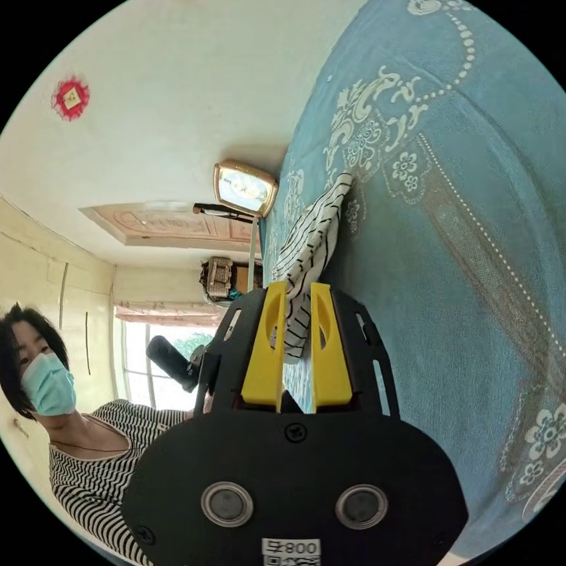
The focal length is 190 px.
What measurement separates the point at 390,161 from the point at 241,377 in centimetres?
24.7

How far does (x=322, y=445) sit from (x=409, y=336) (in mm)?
143

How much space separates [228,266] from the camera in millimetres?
2389

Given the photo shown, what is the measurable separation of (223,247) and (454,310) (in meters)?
2.29

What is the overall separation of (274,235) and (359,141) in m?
0.68

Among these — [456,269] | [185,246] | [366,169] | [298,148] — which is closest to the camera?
[456,269]

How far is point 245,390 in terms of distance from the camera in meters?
0.06

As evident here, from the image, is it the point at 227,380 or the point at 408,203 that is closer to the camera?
the point at 227,380

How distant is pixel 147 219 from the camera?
1.50 meters

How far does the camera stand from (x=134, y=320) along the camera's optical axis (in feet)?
8.66

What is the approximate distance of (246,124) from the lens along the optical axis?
1.939 ft

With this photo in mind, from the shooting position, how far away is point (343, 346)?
7.4 cm

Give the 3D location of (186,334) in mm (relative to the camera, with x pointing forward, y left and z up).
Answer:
(3031, 1744, -898)

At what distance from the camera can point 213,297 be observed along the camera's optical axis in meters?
2.50

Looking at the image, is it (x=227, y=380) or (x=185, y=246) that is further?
(x=185, y=246)

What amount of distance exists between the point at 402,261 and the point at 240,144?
872mm

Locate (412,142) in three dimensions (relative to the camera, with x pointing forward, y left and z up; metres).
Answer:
(0.131, -0.130, 0.148)

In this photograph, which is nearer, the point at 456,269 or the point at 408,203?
the point at 456,269

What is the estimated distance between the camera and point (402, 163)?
0.486ft

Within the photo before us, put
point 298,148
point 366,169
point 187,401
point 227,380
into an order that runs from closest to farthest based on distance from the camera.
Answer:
point 227,380
point 366,169
point 298,148
point 187,401

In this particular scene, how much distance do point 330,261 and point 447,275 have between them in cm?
20.5

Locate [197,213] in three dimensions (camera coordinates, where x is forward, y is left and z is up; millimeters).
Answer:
(1304, 660, 535)

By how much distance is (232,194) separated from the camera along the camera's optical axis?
1017 mm
